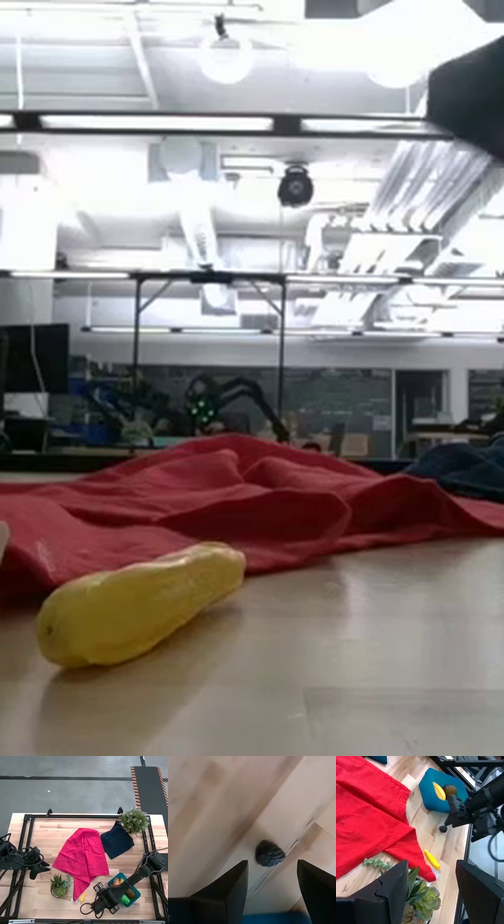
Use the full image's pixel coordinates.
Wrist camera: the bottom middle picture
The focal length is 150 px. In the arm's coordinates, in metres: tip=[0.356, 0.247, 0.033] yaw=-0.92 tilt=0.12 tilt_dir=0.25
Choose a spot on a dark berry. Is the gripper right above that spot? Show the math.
Dark berry: pixel (270, 853)
Going straight down, the gripper lands at: (272, 857)
Gap right in the picture ≈ -0.001 m
Gap up in the picture ≈ 0.003 m
Picture right, in the arm's axes = (cos(yaw), sin(yaw)) = (cos(-0.92), sin(-0.92)) = (0.606, -0.796)
Picture up, in the arm's axes = (-sin(yaw), cos(yaw)) = (0.796, 0.606)
Move = gap right × picture right + gap up × picture up = -0.001 × (0.606, -0.796) + 0.003 × (0.796, 0.606) = (0.002, 0.003) m
Target = tip + move = (0.356, 0.247) + (0.002, 0.003) = (0.358, 0.250) m
Length of the move = √(0.002² + 0.003²) = 0.004 m
Lined up (within 0.02 m)? 0.004 < 0.02, so yes
